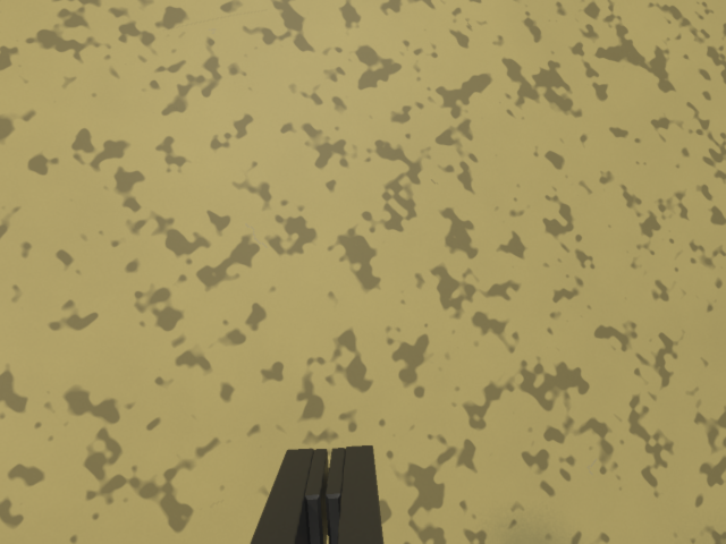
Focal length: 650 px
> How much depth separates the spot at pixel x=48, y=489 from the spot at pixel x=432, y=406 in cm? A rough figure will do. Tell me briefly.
4 cm more distance.
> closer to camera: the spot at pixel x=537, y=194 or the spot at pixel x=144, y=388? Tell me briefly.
The spot at pixel x=144, y=388.
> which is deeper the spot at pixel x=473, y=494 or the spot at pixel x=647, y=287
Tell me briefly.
The spot at pixel x=647, y=287 is the more distant one.
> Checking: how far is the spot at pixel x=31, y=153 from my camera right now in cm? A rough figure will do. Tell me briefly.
That's 23 cm.
